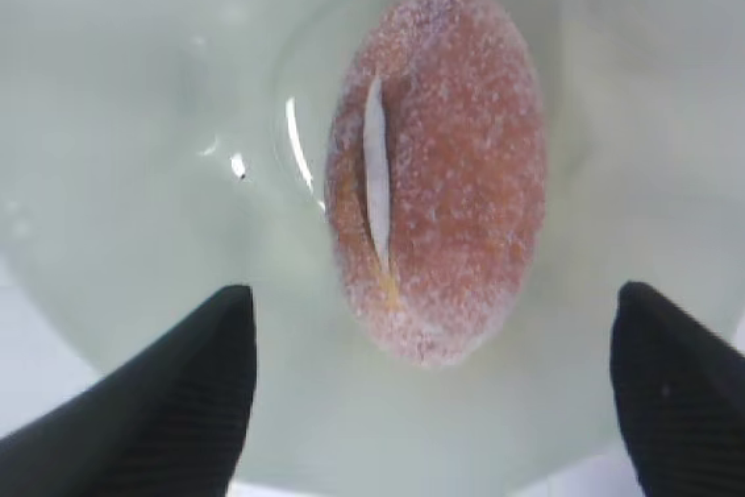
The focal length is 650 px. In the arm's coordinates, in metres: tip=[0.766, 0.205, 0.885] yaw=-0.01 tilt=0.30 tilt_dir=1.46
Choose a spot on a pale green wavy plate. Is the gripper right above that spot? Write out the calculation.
Pale green wavy plate: pixel (132, 128)
Spot straight below the gripper: (426, 270)
Gap right in the image ≈ -0.086 m
Gap up in the image ≈ 0.034 m
Image right, in the arm's axes = (cos(yaw), sin(yaw)) = (cos(-0.01), sin(-0.01)) = (1.000, -0.010)
Image up, in the arm's axes = (-sin(yaw), cos(yaw)) = (0.010, 1.000)
Move = gap right · image right + gap up · image up = -0.086 · (1.000, -0.010) + 0.034 · (0.010, 1.000) = (-0.086, 0.035) m
Goal = tip + move = (0.766, 0.205) + (-0.086, 0.035) = (0.680, 0.240) m
Length of the move = √((-0.086)² + 0.035²) = 0.093 m
Lined up (within 0.02 m)? 0.093 ≥ 0.02, so no
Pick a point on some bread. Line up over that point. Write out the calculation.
Bread: pixel (437, 175)
Spot straight below the gripper: (426, 270)
Gap right in the image ≈ 0.003 m
Gap up in the image ≈ 0.024 m
Image right, in the arm's axes = (cos(yaw), sin(yaw)) = (cos(-0.01), sin(-0.01)) = (1.000, -0.010)
Image up, in the arm's axes = (-sin(yaw), cos(yaw)) = (0.010, 1.000)
Move = gap right · image right + gap up · image up = 0.003 · (1.000, -0.010) + 0.024 · (0.010, 1.000) = (0.003, 0.024) m
Goal = tip + move = (0.766, 0.205) + (0.003, 0.024) = (0.769, 0.229) m
Length of the move = √(0.003² + 0.024²) = 0.024 m
Lined up before the move (within 0.02 m)? 0.024 ≥ 0.02, so no
